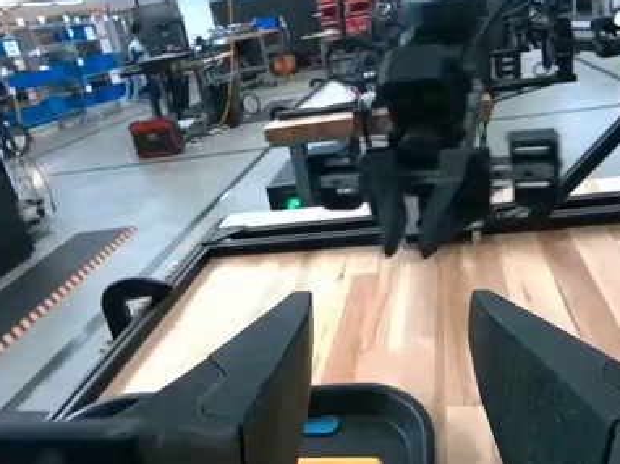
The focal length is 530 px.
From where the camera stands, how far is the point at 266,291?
2.396 ft

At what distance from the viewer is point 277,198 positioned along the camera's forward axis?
96.20 inches

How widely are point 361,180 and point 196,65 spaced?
5.84 m

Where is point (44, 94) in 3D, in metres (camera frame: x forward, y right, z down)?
(5.472, -2.672, -1.392)

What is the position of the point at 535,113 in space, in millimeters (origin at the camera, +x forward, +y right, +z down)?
(4207, 1872, -981)

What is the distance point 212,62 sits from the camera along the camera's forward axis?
5804 millimetres

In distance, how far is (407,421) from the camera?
1.443 feet

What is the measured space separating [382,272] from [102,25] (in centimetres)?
589.8

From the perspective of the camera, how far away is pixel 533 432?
0.251 ft

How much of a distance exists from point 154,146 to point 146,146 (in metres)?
0.09

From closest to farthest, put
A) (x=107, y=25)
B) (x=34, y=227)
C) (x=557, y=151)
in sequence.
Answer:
(x=557, y=151)
(x=34, y=227)
(x=107, y=25)

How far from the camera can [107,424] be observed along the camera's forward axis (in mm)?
37

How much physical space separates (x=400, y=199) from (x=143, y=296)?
479 mm

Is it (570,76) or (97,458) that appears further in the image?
(570,76)

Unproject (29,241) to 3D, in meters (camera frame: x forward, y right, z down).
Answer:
(3.652, -1.870, 0.065)

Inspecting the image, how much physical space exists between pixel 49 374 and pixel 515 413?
2477 millimetres

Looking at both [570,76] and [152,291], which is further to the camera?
[570,76]

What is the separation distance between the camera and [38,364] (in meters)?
2.32

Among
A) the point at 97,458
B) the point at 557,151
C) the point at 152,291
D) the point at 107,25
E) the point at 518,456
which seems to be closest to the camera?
the point at 97,458

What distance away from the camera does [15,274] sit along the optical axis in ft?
11.08

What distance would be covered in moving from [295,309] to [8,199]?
3959mm

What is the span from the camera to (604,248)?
2.159ft

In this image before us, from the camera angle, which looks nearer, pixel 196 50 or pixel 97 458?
pixel 97 458
